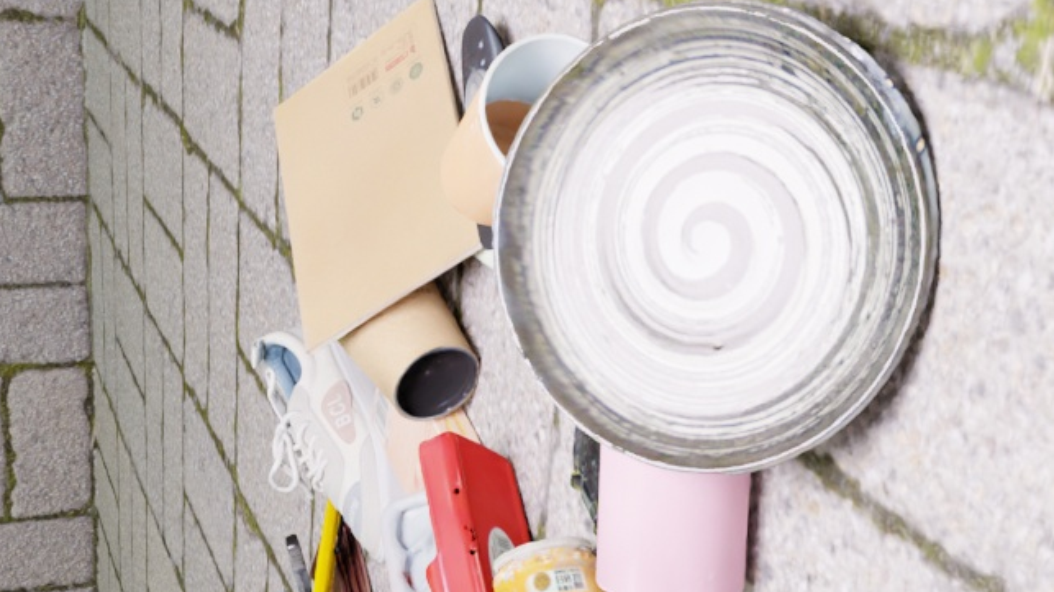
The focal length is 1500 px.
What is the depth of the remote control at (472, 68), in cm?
87.5
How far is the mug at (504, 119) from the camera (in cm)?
78.2
